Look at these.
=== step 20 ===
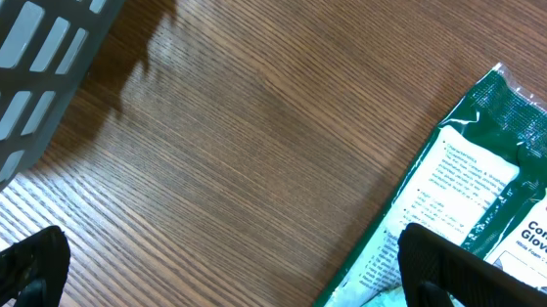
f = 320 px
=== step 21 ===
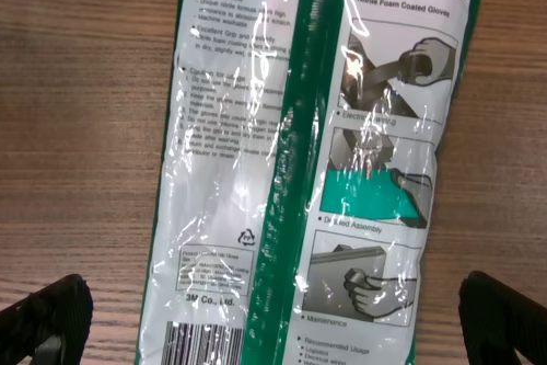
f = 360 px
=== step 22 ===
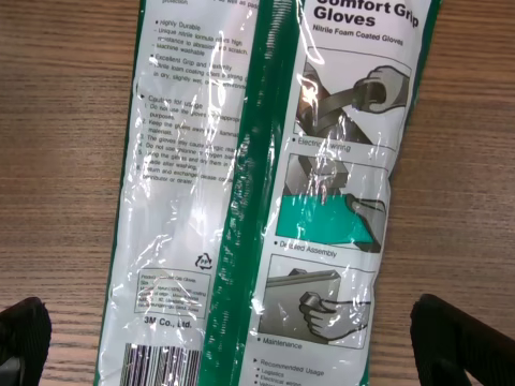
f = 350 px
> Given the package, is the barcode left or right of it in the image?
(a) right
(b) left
b
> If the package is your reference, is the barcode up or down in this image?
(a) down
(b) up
a
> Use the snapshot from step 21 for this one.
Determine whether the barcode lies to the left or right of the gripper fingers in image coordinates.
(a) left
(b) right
a
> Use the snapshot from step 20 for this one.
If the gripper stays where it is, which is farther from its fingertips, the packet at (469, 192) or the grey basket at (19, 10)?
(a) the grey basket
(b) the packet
b
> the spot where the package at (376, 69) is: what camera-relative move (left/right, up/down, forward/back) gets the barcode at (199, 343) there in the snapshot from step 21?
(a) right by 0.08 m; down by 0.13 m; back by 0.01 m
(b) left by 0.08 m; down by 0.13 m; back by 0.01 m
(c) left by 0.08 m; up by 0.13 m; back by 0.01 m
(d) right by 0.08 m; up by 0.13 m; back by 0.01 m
d
